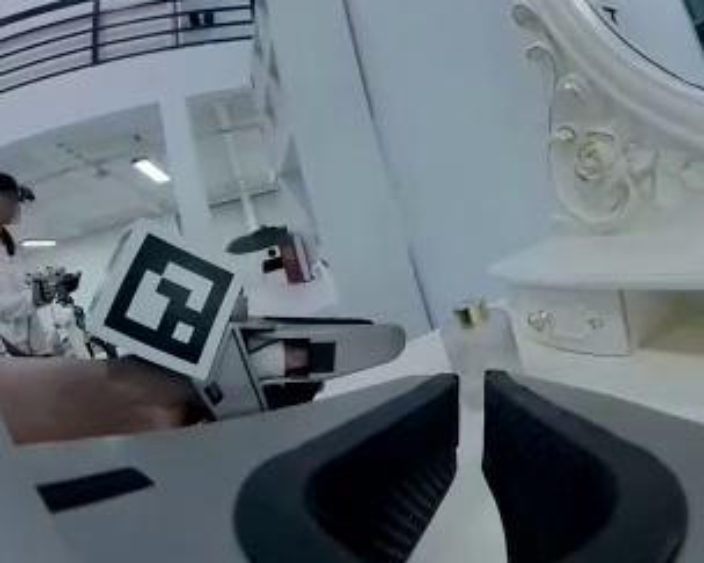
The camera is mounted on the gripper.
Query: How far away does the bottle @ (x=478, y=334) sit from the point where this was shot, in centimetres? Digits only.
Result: 29.9
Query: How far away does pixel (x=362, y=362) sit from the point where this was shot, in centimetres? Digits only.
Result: 23.9
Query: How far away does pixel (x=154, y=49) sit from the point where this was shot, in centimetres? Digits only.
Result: 275.4
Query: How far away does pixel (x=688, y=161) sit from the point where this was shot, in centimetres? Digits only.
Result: 21.2
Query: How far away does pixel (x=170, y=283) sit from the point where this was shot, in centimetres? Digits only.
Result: 18.8
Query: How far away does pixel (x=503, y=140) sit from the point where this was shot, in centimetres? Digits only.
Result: 51.1
